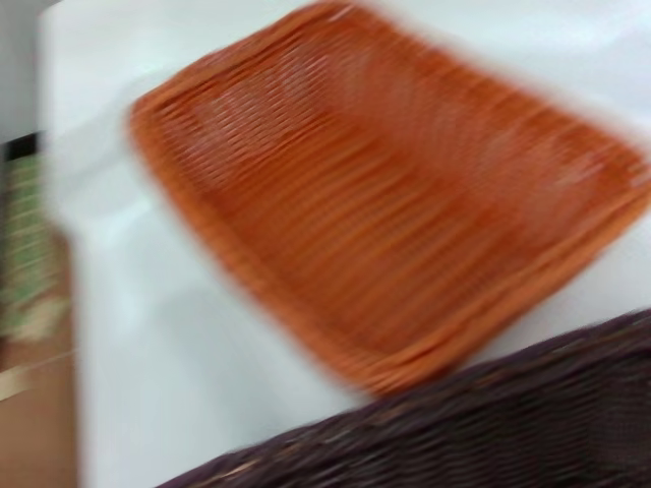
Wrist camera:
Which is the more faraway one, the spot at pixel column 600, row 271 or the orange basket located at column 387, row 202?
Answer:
The orange basket located at column 387, row 202.
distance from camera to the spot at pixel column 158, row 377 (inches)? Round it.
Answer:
16 inches.
